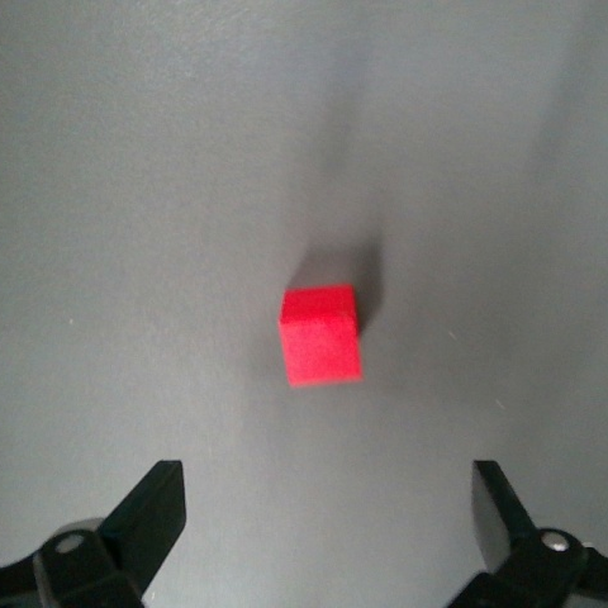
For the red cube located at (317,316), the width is 1.3 inches.
